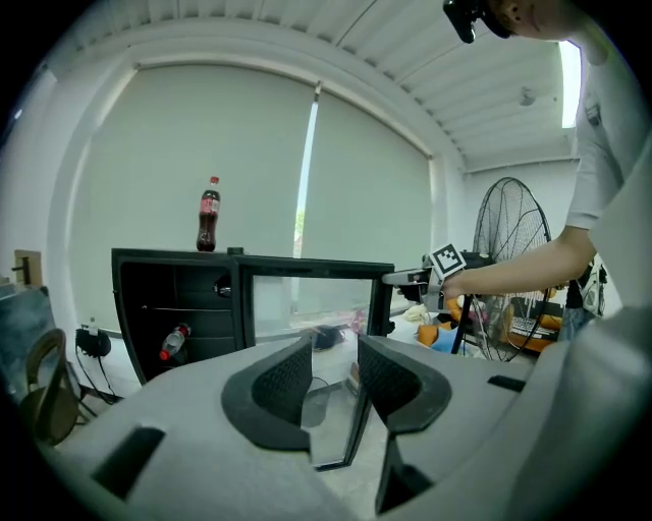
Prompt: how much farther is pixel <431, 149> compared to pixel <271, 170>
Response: 71 cm.

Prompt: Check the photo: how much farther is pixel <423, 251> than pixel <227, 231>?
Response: 93 cm.

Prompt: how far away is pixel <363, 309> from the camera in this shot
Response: 41 cm.

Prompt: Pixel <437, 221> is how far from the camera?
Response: 176 cm.

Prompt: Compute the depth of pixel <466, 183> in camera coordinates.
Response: 200 cm.

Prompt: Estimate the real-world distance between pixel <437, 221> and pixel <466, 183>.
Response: 128 cm.

